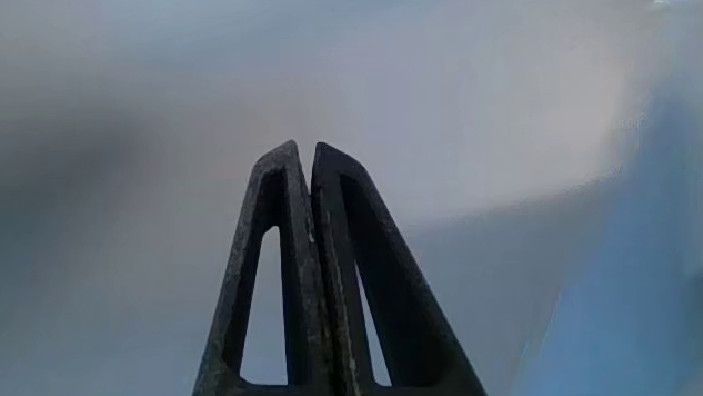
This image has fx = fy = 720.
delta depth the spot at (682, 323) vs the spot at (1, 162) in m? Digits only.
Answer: 0.615
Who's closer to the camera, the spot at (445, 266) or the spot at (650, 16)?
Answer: spot at (650, 16)
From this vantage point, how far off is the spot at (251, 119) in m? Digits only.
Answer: 0.373
